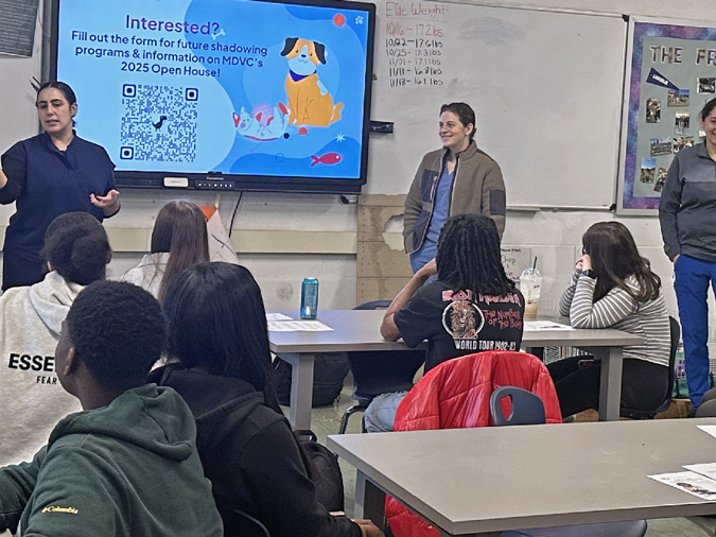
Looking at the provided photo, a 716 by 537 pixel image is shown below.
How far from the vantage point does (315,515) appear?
6.15ft

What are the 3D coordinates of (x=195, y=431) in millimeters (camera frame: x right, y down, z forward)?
(-256, 257, 1633)

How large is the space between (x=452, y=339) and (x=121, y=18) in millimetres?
2932

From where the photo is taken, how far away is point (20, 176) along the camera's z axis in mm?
4347

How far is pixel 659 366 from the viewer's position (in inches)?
163

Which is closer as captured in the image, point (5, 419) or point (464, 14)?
point (5, 419)

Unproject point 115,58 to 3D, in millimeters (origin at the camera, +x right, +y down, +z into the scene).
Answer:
(-1255, -1082, 5339)

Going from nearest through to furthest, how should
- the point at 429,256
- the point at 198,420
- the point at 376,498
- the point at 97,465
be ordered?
the point at 97,465 → the point at 198,420 → the point at 376,498 → the point at 429,256

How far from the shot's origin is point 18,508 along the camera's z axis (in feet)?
5.42

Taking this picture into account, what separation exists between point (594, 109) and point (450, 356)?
3.45 metres

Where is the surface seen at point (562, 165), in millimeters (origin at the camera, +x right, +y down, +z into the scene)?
(1250, -632, 6313)

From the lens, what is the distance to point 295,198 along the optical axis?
19.1 feet

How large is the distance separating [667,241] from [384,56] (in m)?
1.87

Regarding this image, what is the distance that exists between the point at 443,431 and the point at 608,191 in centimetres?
427

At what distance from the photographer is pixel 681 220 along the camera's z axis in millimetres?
5505

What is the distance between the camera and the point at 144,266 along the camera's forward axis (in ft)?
11.6

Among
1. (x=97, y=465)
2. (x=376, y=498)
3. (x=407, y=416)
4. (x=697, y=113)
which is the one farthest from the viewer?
(x=697, y=113)

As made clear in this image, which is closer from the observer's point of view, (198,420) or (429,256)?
(198,420)

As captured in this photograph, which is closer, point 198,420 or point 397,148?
point 198,420

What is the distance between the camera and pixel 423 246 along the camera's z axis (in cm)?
521

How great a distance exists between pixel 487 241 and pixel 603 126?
11.0 feet

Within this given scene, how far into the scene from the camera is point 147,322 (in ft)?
5.32

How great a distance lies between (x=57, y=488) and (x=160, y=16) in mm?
4388
